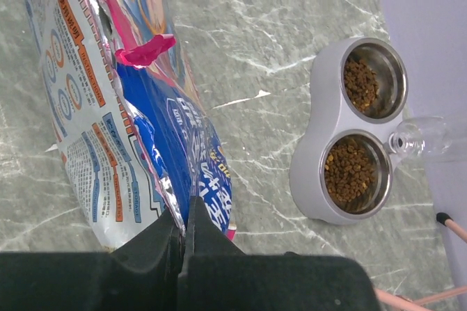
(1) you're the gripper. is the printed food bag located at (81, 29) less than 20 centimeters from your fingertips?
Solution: Yes.
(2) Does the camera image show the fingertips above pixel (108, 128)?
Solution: No.
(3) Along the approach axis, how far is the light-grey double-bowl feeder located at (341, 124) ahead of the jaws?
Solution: 25.0 centimeters.
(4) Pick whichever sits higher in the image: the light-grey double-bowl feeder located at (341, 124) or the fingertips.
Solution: The light-grey double-bowl feeder located at (341, 124).
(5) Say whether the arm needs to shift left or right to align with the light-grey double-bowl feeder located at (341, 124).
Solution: Right.
